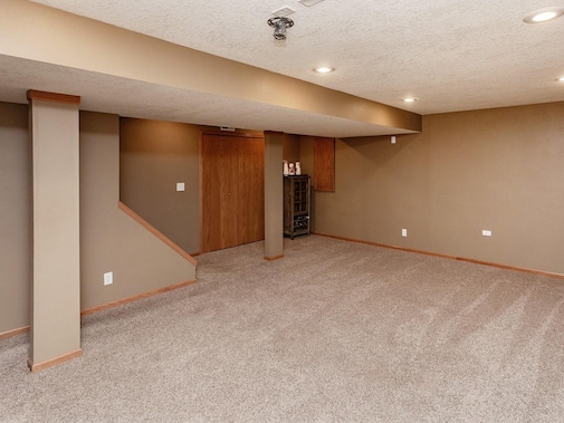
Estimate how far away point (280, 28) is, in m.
2.06
